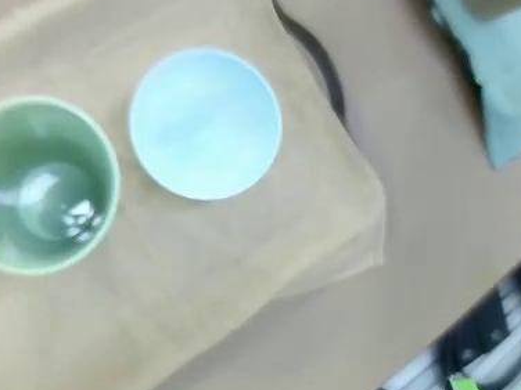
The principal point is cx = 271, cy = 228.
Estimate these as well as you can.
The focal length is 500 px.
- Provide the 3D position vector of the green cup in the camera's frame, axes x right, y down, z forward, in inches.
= [-7.2, -1.6, 14.2]
